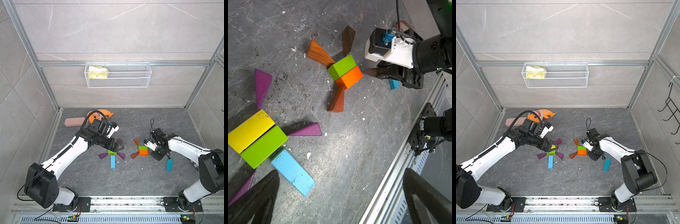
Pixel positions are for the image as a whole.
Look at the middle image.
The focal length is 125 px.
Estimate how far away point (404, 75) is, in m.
0.24
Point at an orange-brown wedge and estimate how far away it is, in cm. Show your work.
Position in the image: (319, 52)
Edges: (308, 45), (328, 67)
Apparent size = √((328 − 308)² + (67 − 45)²) = 30 px
Actual size ≈ 6.2 cm
Depth = focal length × actual size / apparent size = 125 × 6.2 / 30 = 25.8 cm
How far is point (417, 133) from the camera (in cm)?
42.5
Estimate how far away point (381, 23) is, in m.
0.42
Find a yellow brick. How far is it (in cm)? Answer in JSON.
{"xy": [249, 130], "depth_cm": 18.3}
